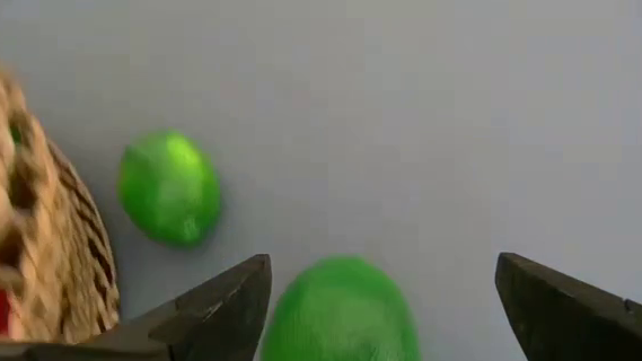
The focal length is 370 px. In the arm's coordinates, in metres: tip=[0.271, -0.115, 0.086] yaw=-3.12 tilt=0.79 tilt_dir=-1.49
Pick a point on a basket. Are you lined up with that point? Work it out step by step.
Basket: pixel (51, 291)
Spot straight below the gripper: (380, 296)
Gap right in the image: about -0.131 m
Gap up in the image: about 0.000 m
Image right, in the arm's axes = (cos(yaw), sin(yaw)) = (cos(-3.12), sin(-3.12)) = (-1.000, -0.022)
Image up, in the arm's axes = (-sin(yaw), cos(yaw)) = (0.022, -1.000)
Move = gap right * image right + gap up * image up = -0.131 * (-1.000, -0.022) + 0.000 * (0.022, -1.000) = (0.131, 0.003) m
New position = tip + move = (0.271, -0.115) + (0.131, 0.003) = (0.402, -0.112) m
Distance to move = sqrt(0.131^2 + 0.003^2) = 0.131 m
Lined up (within 0.02 m)? 0.131 >= 0.02, so no
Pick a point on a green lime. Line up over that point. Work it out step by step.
Green lime: pixel (169, 193)
Spot straight below the gripper: (380, 296)
Gap right in the image: about -0.103 m
Gap up in the image: about 0.052 m
Image right, in the arm's axes = (cos(yaw), sin(yaw)) = (cos(-3.12), sin(-3.12)) = (-1.000, -0.022)
Image up, in the arm's axes = (-sin(yaw), cos(yaw)) = (0.022, -1.000)
Move = gap right * image right + gap up * image up = -0.103 * (-1.000, -0.022) + 0.052 * (0.022, -1.000) = (0.104, -0.050) m
New position = tip + move = (0.271, -0.115) + (0.104, -0.050) = (0.375, -0.165) m
Distance to move = sqrt(0.104^2 + (-0.050)^2) = 0.115 m
Lined up to begin with (within 0.02 m)? 0.115 >= 0.02, so no
